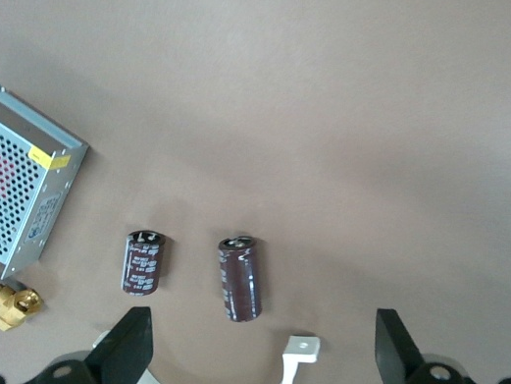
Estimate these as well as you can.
How far to the side of the end effector does the capacitor located at (237, 251) lie?
a) 28 millimetres to the right
b) 28 millimetres to the left
b)
For alignment with the perforated metal power supply, how should the TCP move across and up or down in its own frame?
a) 187 millimetres to the left, then 71 millimetres up
b) 187 millimetres to the right, then 71 millimetres down
c) 187 millimetres to the left, then 71 millimetres down
d) 187 millimetres to the right, then 71 millimetres up
a)
what depth is the capacitor located at (237, 251) at
a) 97 millimetres
b) 168 millimetres
c) 290 millimetres
d) 499 millimetres
c)
